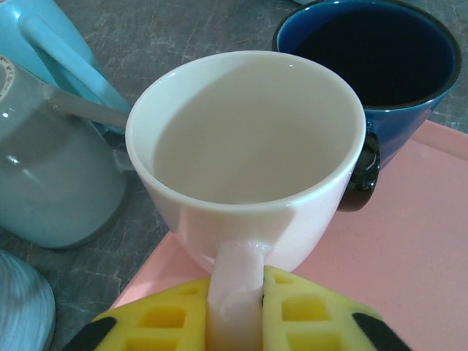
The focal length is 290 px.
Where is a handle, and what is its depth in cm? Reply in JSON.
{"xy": [363, 182], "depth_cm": 12.0}
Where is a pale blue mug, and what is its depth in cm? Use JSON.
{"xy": [39, 38], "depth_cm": 16.6}
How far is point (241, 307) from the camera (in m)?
0.07
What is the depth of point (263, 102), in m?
0.13
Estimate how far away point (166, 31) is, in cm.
30.8
